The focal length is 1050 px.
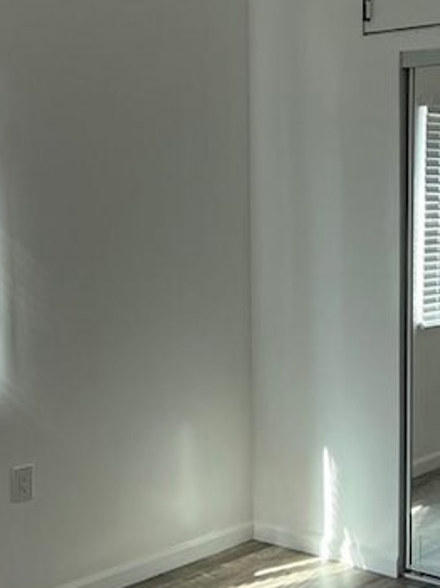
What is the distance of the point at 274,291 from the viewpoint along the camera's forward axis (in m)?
4.47

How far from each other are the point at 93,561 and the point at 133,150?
156 cm

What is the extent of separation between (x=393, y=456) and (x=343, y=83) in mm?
1480

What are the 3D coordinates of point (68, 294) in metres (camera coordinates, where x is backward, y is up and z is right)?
(-3.90, 0.00, -0.54)

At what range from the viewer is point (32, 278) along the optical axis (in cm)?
379

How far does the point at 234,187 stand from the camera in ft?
14.6

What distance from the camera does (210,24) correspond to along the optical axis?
4295 mm

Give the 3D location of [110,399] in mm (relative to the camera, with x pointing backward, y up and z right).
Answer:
(-4068, -396, -409)

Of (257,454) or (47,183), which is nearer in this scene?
(47,183)

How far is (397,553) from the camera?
4.11 m

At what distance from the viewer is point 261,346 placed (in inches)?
179

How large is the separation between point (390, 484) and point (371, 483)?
9cm

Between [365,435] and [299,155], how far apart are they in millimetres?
1172

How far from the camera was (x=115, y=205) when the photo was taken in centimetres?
401

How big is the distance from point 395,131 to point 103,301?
1.27 m

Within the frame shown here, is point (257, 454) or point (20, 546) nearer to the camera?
point (20, 546)

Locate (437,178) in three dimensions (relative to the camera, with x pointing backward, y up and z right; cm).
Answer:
(-389, 43, 82)

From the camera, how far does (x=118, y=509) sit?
413 cm

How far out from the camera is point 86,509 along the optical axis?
403 cm

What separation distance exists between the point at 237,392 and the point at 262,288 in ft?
1.51
